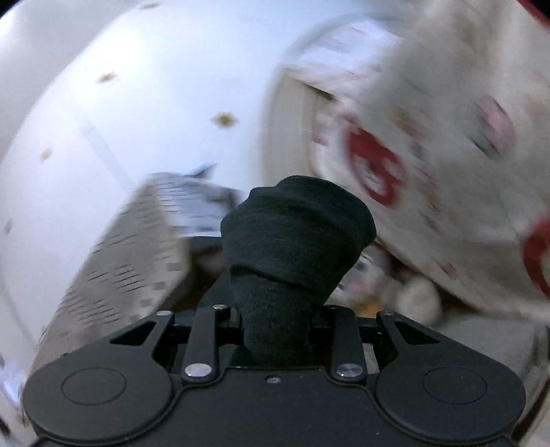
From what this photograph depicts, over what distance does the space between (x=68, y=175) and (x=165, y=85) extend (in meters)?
0.71

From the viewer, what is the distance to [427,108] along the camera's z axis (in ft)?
0.98

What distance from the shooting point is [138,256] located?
45.9 cm

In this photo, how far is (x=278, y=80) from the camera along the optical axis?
106.5 cm

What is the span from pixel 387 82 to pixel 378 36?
99.2 centimetres

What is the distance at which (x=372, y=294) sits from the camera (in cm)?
60.6

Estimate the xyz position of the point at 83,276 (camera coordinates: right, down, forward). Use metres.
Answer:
(-0.420, 0.077, 0.452)

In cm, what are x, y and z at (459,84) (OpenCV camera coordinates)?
(23.7, -20.0, 21.6)

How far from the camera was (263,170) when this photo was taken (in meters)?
1.09

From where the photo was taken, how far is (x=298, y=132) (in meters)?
1.06

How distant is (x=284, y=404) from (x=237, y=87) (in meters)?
1.34

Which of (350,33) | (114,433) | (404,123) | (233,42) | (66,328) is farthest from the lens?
(233,42)

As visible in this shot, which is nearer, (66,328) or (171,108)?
(66,328)

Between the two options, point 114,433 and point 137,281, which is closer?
point 114,433

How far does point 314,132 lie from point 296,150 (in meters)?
0.12

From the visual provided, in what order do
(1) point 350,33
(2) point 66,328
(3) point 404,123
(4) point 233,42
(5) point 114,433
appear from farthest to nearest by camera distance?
(4) point 233,42, (1) point 350,33, (2) point 66,328, (3) point 404,123, (5) point 114,433

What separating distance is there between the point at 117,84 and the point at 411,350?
1.70 metres

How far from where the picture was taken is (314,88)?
3.364 feet

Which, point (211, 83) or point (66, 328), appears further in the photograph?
point (211, 83)

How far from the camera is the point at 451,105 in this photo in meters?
0.25

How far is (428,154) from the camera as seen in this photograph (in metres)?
0.35

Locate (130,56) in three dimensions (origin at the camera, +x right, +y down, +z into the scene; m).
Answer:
(-0.892, -1.157, 1.112)

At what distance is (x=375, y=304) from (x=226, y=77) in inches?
48.46
